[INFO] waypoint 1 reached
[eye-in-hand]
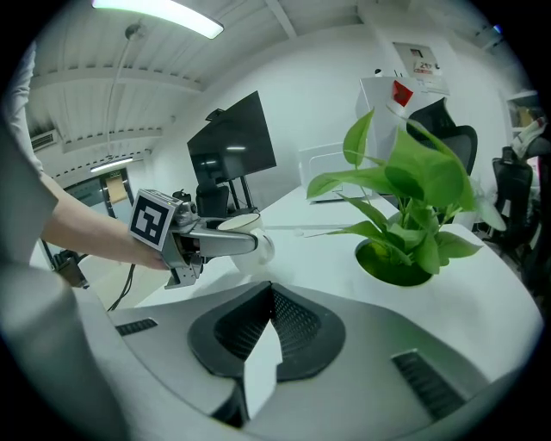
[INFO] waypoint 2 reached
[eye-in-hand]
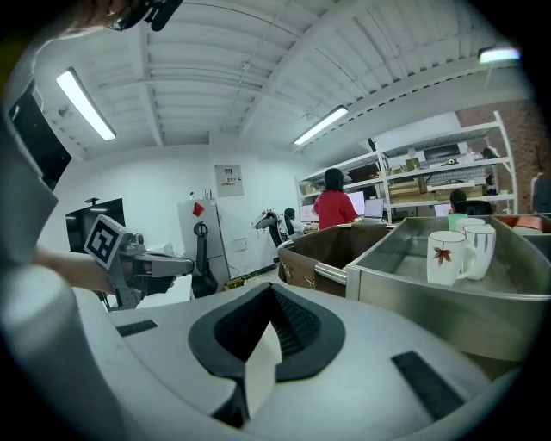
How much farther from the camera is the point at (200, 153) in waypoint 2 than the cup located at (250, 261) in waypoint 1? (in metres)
1.90 m
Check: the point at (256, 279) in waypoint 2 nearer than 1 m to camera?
No
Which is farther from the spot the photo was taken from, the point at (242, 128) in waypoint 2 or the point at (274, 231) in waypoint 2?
The point at (242, 128) in waypoint 2
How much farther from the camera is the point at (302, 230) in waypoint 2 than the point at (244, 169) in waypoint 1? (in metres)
0.98 m
